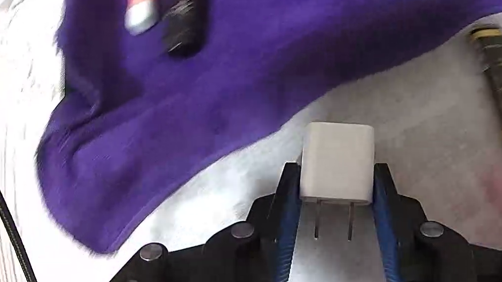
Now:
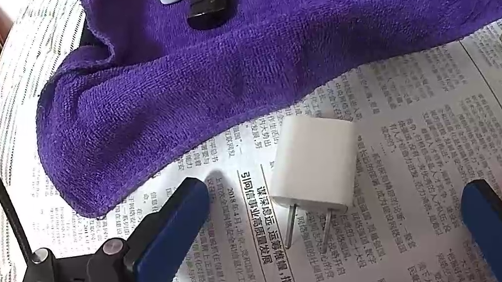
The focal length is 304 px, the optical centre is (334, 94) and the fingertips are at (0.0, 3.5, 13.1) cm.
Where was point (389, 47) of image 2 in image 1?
[361, 68]
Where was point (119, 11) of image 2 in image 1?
[94, 48]
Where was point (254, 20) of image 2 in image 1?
[230, 45]
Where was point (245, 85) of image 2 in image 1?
[229, 123]
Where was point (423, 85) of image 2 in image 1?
[397, 103]
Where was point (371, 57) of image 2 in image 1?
[342, 80]
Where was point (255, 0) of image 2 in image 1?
[228, 21]
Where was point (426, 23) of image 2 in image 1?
[398, 41]
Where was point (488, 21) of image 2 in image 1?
[463, 25]
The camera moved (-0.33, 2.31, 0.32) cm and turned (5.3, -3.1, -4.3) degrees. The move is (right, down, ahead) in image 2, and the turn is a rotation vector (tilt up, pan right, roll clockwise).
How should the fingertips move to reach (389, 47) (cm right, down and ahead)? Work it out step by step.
Match in image 1: (361, 68)
Lens distortion: small
With the camera's turn undone = (361, 68) rotated by (-5.3, 3.1, 4.3) degrees = (378, 99)
Parallax in y = 99 - 47 = 52 px
Pixels from centre = 99 - 94 = 5 px
Depth = (focal length · move down - pixels from centre · move ahead) / parallax = (304 · 2.31 - 5 · 0.32) / 52 = (702.24 - 1.6) / 52 = 700.64 / 52 = 13.5 cm
Right of the camera = (x - centre x) · depth / focal length = (389 - 334) · 13.5 / 304 = 2.4 cm
Down from the camera = (y - centre y) · depth / focal length = (47 - 94) · 13.5 / 304 = -2.1 cm
Offset = (right, down, depth) - fingertips = (2.4, -2.1, 13.5) - (0.0, 3.5, 13.1) = (2.4, -5.6, 0.4) cm
Would closing now pinch that exact spot? no
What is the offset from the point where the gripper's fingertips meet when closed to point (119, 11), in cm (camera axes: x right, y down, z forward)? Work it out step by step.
Match in image 1: (94, 48)
Lens distortion: too large to triangulate
Estimated depth ≈ 13.5 cm
Right of the camera ≈ -12.2 cm
Down from the camera ≈ -4.7 cm
Offset = (right, down, depth) - fingertips = (-12.2, -4.7, 13.5) - (0.0, 3.5, 13.1) = (-12.2, -8.2, 0.4) cm
Would closing now pinch that exact spot? no
